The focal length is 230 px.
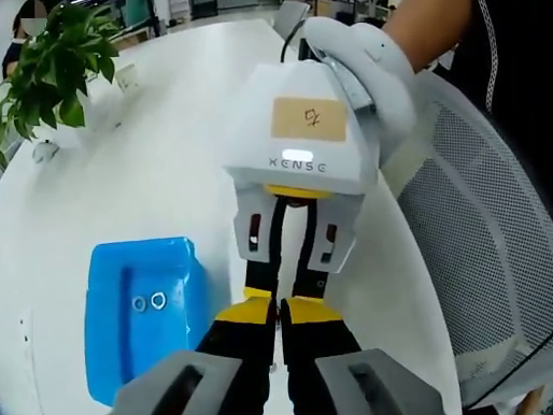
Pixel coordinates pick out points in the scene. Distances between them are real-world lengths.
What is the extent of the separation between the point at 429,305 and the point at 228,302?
22.2cm

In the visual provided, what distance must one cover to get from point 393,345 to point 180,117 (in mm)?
498

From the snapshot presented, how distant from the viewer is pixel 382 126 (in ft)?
0.270

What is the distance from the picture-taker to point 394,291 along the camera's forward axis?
0.211 metres

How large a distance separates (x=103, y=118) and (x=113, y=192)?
1.041 ft

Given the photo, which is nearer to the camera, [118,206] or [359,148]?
[359,148]

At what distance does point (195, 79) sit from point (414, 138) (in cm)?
53.8

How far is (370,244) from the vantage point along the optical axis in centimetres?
24.5

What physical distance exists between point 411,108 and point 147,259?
0.829 ft

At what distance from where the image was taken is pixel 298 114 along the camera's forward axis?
0.074 metres

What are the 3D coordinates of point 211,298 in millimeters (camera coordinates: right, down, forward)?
(-67, 94, 214)

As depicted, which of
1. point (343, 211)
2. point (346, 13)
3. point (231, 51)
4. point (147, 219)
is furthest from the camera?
point (346, 13)

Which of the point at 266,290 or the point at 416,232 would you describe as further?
the point at 416,232

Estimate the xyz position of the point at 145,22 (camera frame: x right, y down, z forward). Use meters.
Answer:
(-0.900, -1.248, 0.956)

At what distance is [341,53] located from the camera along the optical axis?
0.228 feet

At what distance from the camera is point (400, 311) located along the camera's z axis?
19.8 cm

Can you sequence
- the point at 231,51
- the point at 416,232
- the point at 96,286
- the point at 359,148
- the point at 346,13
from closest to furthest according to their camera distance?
the point at 359,148
the point at 96,286
the point at 416,232
the point at 231,51
the point at 346,13

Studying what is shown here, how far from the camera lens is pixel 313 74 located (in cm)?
7.6

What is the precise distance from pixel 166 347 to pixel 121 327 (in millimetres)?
60

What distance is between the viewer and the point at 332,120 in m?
0.073

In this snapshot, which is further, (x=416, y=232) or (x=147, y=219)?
(x=416, y=232)

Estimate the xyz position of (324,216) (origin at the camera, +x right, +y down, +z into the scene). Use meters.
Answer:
(0.031, 0.006, 0.147)

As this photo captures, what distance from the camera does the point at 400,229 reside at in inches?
10.01
